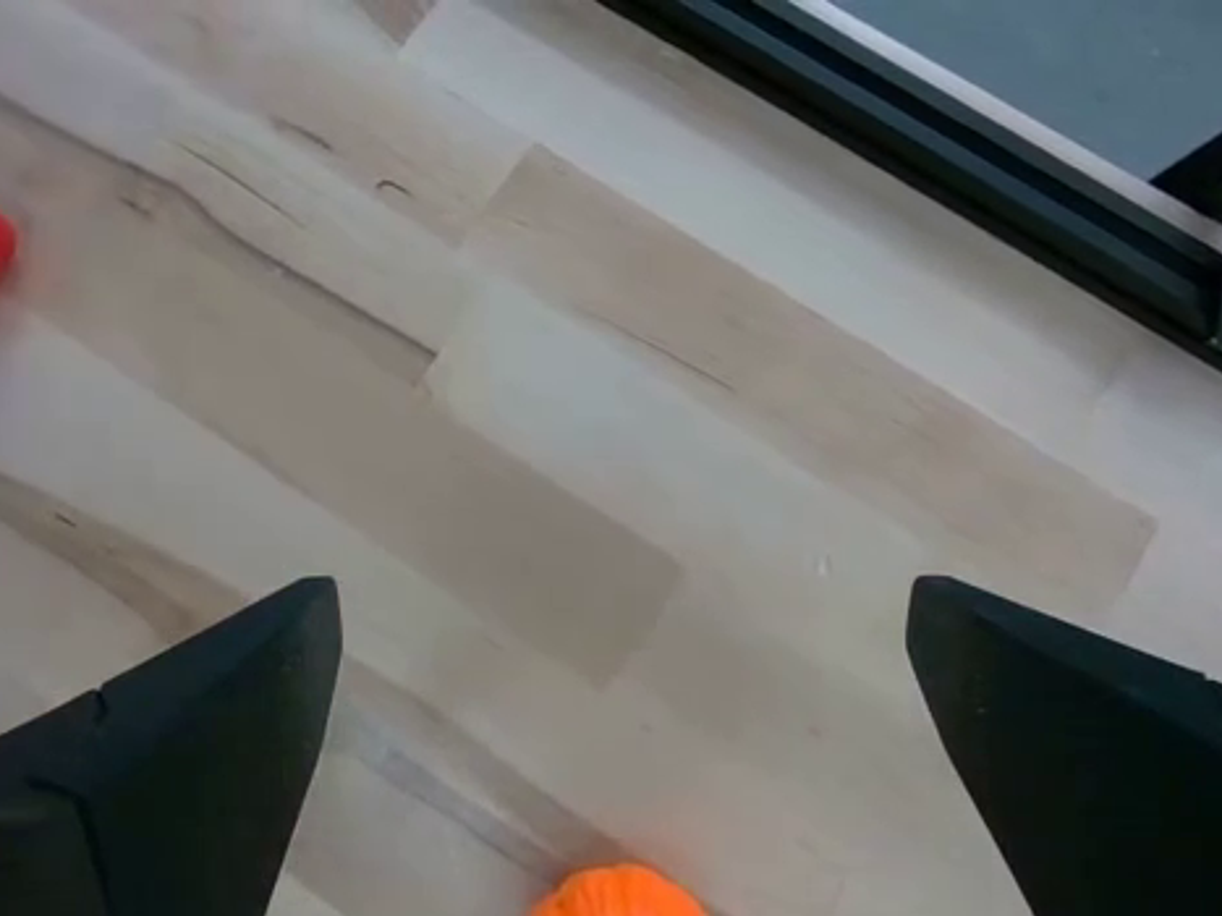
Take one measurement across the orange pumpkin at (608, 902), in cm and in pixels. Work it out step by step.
Real size ≈ 3.8 cm
Opposite edges: (542, 902), (694, 902)
Apparent size = 694 − 542 = 152 px
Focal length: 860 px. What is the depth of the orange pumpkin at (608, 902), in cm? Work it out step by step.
Depth = focal length × real size / apparent size = 860 × 3.8 / 152 = 21.5 cm
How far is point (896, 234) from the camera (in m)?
0.27
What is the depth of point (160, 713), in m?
0.07
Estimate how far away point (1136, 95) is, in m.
1.23
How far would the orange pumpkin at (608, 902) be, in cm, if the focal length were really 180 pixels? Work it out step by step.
Depth = focal length × real size / apparent size = 180 × 3.8 / 152 = 4.5 cm
